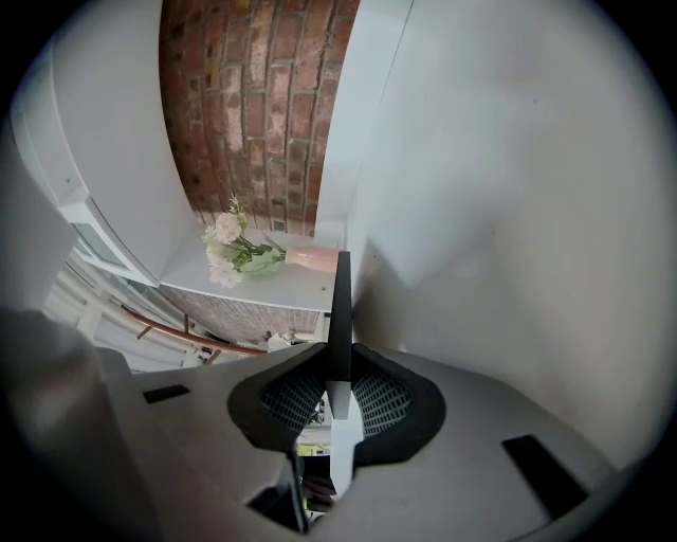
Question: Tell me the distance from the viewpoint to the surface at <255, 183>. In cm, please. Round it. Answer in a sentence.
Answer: The distance between the lens and the surface at <255, 183> is 42 cm.

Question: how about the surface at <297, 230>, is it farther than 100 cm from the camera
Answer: No.

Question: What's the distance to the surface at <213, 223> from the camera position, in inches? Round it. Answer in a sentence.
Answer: The surface at <213, 223> lies at roughly 20 in from the camera.

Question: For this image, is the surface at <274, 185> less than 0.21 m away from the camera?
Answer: No.

